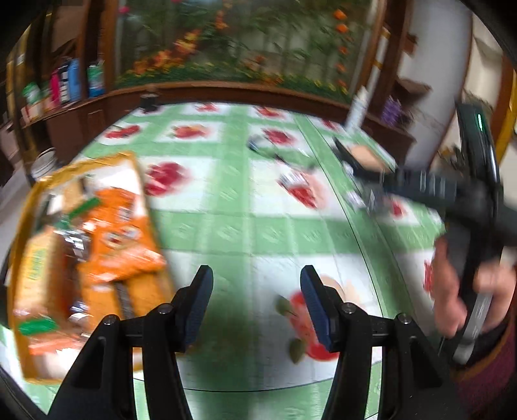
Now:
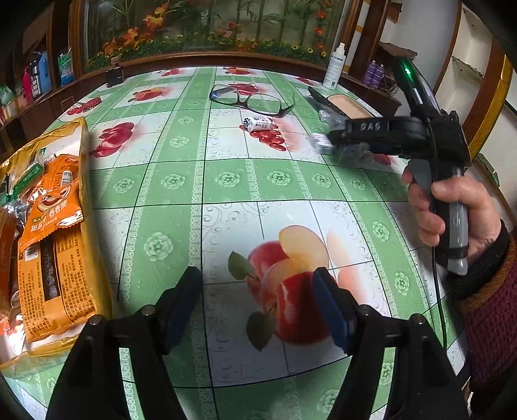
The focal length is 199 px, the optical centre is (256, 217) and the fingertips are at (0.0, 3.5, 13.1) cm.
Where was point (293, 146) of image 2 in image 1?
[322, 204]
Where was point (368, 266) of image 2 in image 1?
[375, 309]
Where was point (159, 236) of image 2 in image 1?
[221, 279]
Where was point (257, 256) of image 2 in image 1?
[295, 298]
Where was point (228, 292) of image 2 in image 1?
[274, 323]
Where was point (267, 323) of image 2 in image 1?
[301, 346]
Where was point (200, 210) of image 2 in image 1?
[251, 259]
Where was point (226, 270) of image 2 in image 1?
[273, 308]
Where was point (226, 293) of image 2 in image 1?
[273, 324]
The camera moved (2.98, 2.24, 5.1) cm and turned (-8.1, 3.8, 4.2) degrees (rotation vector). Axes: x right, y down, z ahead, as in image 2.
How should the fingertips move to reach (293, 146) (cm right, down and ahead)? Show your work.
Same point in image 1: (322, 204)
Lens distortion: too large to triangulate
Depth by eye ≈ 23.6 cm
Right of the camera ≈ 4.5 cm
Down from the camera ≈ -8.9 cm
Offset = (right, down, depth) - fingertips = (4.5, -8.9, 23.6) - (0.0, 3.5, 13.1) = (4.5, -12.4, 10.5) cm
Between the fingers? no
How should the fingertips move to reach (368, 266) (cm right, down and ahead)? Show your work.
Same point in image 1: (375, 309)
Lens distortion: too large to triangulate
Depth by eye ≈ 14.8 cm
Right of the camera ≈ 9.6 cm
Down from the camera ≈ 4.2 cm
Offset = (right, down, depth) - fingertips = (9.6, 4.2, 14.8) - (0.0, 3.5, 13.1) = (9.6, 0.7, 1.7) cm
Between the fingers? no
